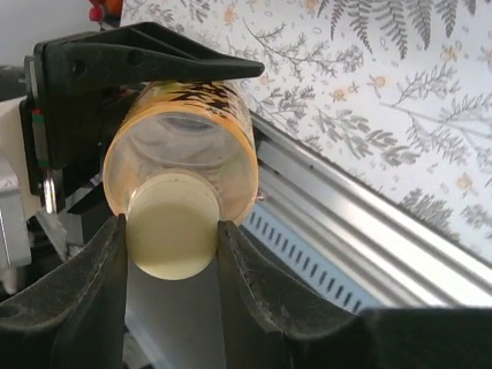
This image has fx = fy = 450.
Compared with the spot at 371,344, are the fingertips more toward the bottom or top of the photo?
The fingertips are closer to the top edge than the spot at 371,344.
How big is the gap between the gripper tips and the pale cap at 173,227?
It measures 0.3 inches.
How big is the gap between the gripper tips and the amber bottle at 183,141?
It measures 1.5 inches.
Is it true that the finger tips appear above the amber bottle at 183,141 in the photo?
No.
